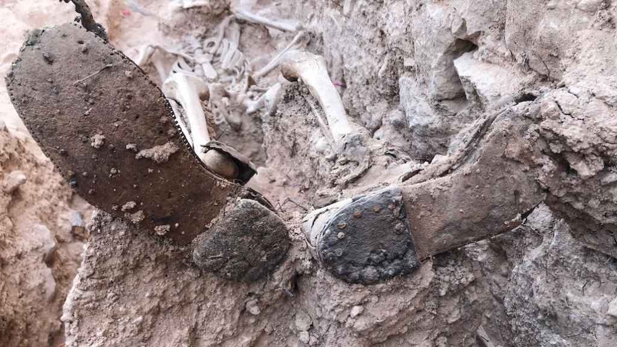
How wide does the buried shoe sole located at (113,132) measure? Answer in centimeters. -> Around 9.9cm.
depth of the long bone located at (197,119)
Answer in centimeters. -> Around 85.4cm.
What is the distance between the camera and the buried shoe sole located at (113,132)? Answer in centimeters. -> Around 54.6cm.
